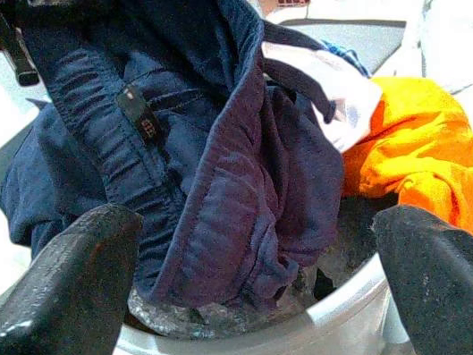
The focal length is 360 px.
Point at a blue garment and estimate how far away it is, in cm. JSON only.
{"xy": [234, 183], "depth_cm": 16.6}
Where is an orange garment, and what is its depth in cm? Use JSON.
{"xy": [421, 152], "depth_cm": 24.4}
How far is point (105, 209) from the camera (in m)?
0.09
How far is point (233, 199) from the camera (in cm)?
16.5
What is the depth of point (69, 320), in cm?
6.3
